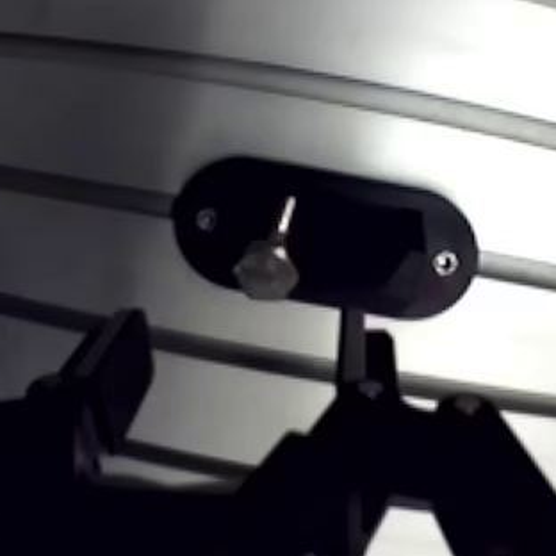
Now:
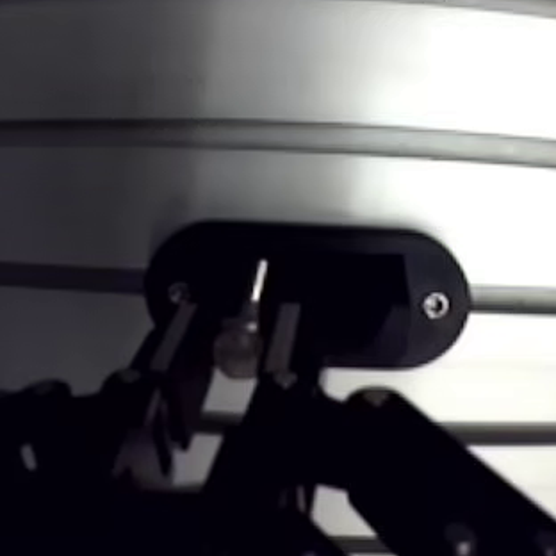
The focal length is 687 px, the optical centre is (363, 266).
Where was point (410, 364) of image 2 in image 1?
[413, 316]
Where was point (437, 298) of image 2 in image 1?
[447, 257]
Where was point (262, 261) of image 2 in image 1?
[291, 197]
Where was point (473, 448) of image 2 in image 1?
hidden
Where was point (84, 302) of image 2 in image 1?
[112, 219]
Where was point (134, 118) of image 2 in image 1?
[187, 52]
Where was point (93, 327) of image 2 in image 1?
[117, 244]
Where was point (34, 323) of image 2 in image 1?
[59, 234]
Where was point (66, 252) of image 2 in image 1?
[102, 169]
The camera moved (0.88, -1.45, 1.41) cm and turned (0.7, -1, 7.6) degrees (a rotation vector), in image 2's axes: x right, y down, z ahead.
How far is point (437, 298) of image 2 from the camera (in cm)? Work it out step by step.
Match in image 1: (447, 257)
Lens distortion: small
Corrected for the turn = (447, 257) rotated by (-0.7, 1, -7.6) degrees = (458, 254)
Shift in y = 254 − 298 = -44 px
Pixels from centre = 254 − 266 = -12 px
Depth = (focal length × move down − pixels from centre × move ahead) ÷ shift = (687 × (-1.45) − (-12) × 1.41) ÷ (-44) = (-996.15 − (-16.92)) ÷ (-44) = -979.23 ÷ (-44) = 22.3 cm
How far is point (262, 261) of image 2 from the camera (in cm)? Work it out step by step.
Match in image 1: (291, 197)
Lens distortion: small
Corrected for the turn = (291, 197) rotated by (-0.7, 1, -7.6) degrees = (295, 215)
Shift in y = 215 − 261 = -46 px
Pixels from centre = 215 − 266 = -51 px
Depth = (focal length × move down − pixels from centre × move ahead) ÷ shift = (687 × (-1.45) − (-51) × 1.41) ÷ (-46) = (-996.15 − (-71.91)) ÷ (-46) = -924.24 ÷ (-46) = 20.1 cm
